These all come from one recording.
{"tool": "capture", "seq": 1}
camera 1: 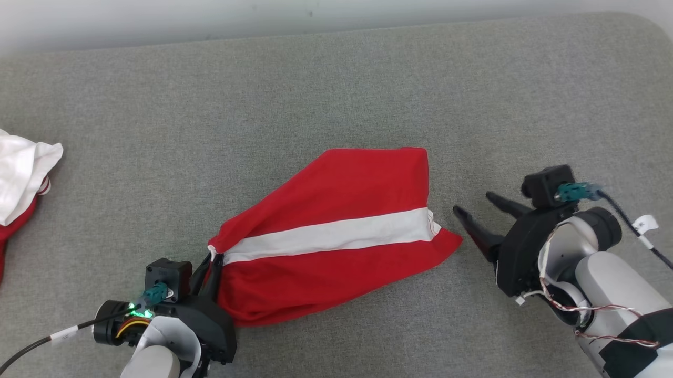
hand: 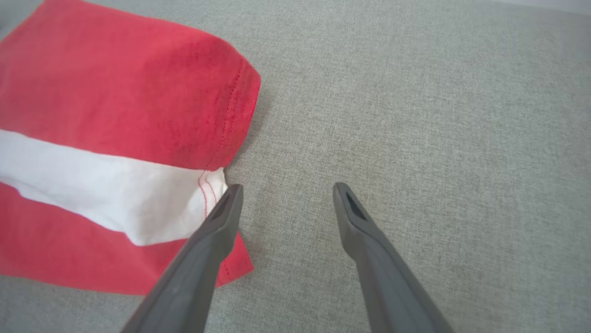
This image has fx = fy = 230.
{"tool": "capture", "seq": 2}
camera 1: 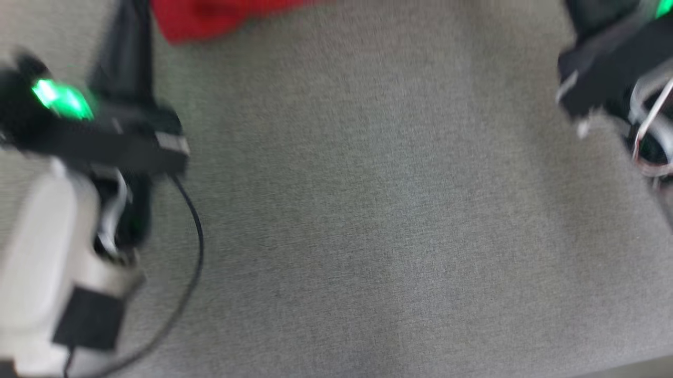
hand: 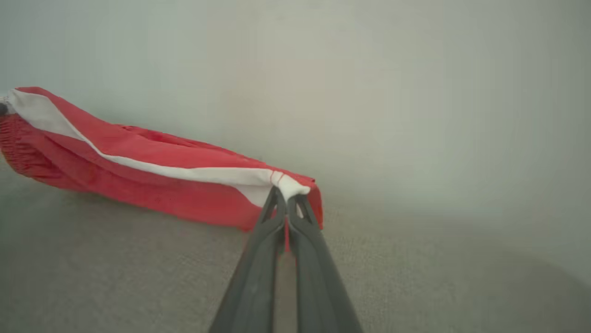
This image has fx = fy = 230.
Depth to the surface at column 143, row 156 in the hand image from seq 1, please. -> From where the picture was taken, the surface at column 143, row 156 in the hand image from seq 1 is about 0.11 m away.
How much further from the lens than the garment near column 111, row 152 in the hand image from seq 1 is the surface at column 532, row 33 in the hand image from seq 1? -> The distance from the camera to the surface at column 532, row 33 in the hand image from seq 1 minus the distance to the garment near column 111, row 152 in the hand image from seq 1 comes out to 0.08 m.
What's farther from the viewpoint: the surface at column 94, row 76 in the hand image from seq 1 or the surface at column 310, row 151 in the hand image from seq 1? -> In terms of distance to the camera, between the surface at column 94, row 76 in the hand image from seq 1 and the surface at column 310, row 151 in the hand image from seq 1 the larger belongs to the surface at column 310, row 151 in the hand image from seq 1.
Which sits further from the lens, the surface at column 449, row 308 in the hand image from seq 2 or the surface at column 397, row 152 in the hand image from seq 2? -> Given the surface at column 397, row 152 in the hand image from seq 2 and the surface at column 449, row 308 in the hand image from seq 2, the farther one from the lens is the surface at column 397, row 152 in the hand image from seq 2.
